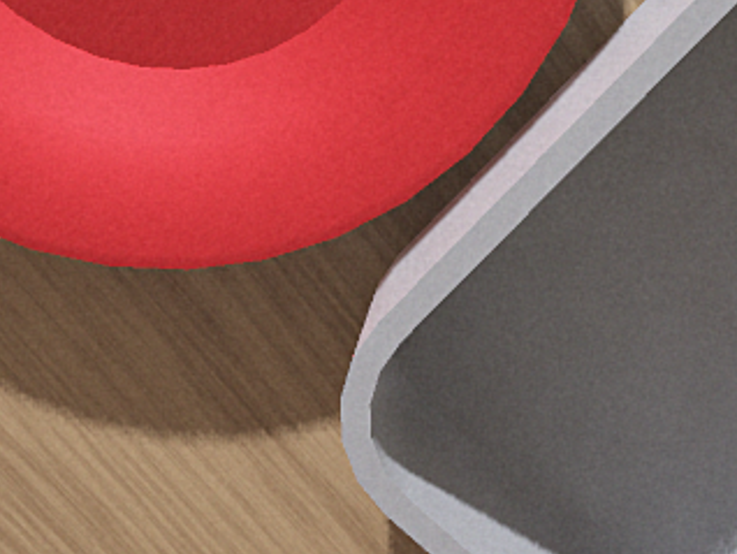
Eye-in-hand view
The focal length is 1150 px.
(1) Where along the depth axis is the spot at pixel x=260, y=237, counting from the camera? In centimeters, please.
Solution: 25.8
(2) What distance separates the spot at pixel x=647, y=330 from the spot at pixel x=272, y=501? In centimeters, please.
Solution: 10.4
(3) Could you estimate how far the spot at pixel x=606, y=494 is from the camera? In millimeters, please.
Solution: 283
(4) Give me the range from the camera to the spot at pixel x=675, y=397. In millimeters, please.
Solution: 276
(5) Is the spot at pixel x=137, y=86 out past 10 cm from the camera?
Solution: yes
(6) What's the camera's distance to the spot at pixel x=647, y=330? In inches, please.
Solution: 10.8
